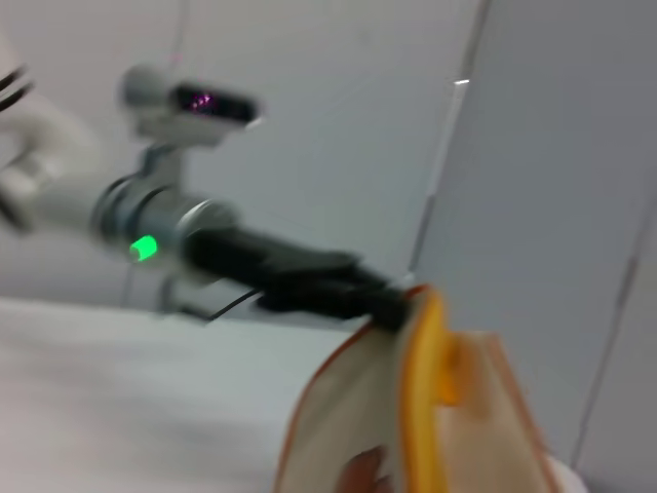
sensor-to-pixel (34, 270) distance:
763 mm.
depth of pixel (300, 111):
841 mm.
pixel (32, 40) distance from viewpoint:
696 mm.
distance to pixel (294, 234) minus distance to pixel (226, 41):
121 mm.
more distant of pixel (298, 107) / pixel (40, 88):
Pixel (298, 107).
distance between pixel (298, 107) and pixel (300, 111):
6 mm.
